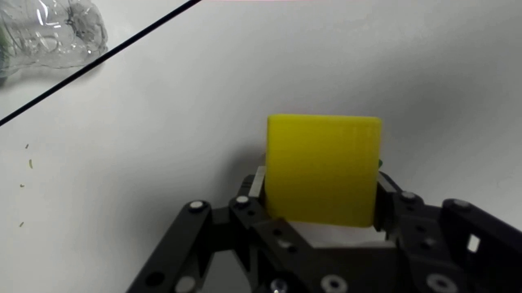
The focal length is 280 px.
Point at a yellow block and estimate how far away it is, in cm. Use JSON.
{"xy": [321, 147], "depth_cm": 13.5}
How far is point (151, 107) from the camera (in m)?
0.29
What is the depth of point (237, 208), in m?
0.12
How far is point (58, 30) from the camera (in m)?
0.23
